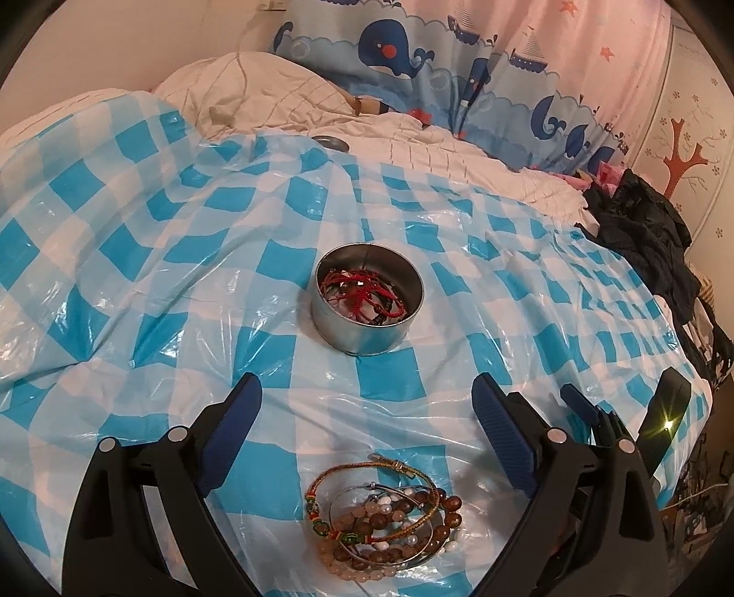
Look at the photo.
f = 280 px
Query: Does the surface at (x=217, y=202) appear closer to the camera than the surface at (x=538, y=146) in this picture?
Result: yes
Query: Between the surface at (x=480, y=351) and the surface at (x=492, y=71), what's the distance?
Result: About 106.2 cm.
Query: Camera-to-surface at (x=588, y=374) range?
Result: 28.7 cm or so.
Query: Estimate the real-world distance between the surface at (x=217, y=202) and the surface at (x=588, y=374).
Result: They're about 53.7 cm apart.
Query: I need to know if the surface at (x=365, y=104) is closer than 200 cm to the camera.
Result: yes
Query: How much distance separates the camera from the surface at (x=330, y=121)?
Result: Close to 72.1 cm.
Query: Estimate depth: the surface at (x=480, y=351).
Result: About 25.6 cm from the camera.
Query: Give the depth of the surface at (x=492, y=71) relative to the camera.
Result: Maybe 71.0 cm.
